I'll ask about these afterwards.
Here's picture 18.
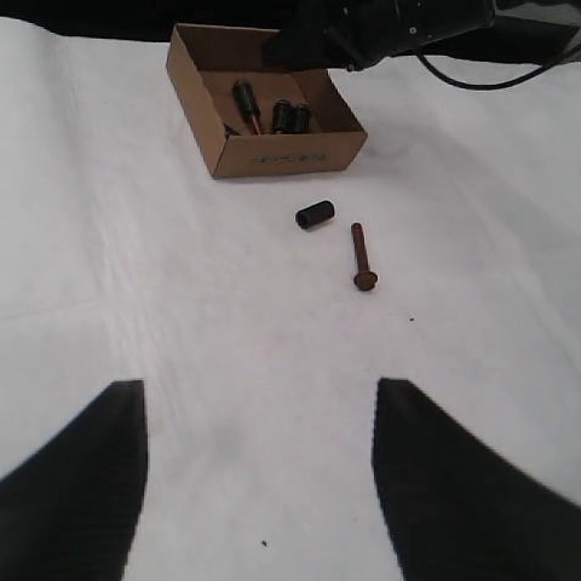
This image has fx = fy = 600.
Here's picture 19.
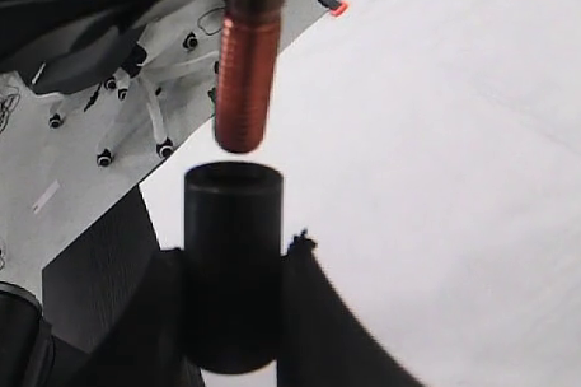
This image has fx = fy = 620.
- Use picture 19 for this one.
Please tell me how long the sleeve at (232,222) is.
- 36 millimeters
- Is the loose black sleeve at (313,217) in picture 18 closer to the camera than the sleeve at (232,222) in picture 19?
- no
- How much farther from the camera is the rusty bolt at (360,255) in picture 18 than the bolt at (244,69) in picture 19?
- 434 millimeters
